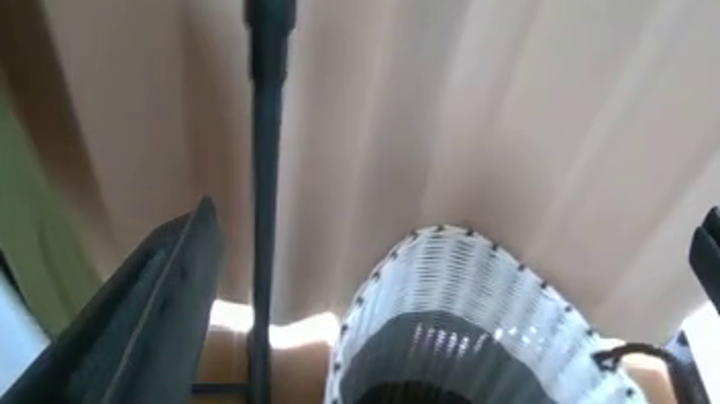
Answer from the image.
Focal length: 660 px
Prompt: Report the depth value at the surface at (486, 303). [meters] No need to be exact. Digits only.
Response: 0.87

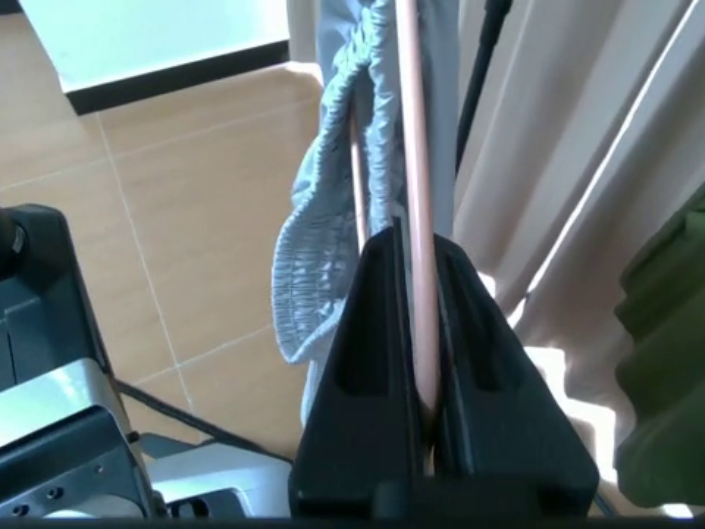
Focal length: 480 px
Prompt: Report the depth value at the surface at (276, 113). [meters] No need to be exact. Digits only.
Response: 1.77

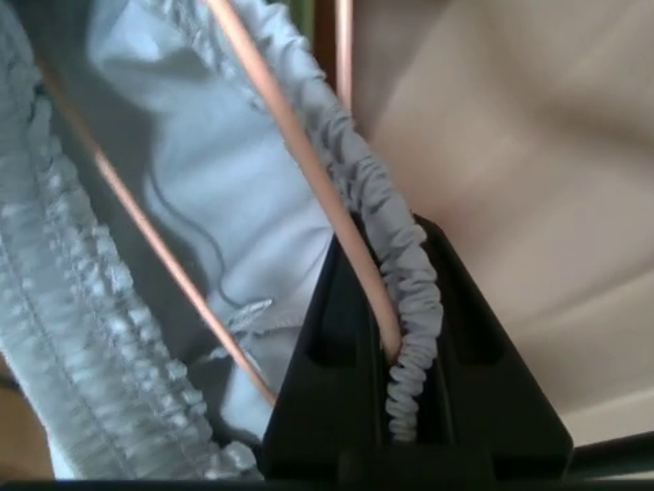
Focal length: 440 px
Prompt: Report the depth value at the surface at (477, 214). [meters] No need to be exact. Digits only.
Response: 0.37

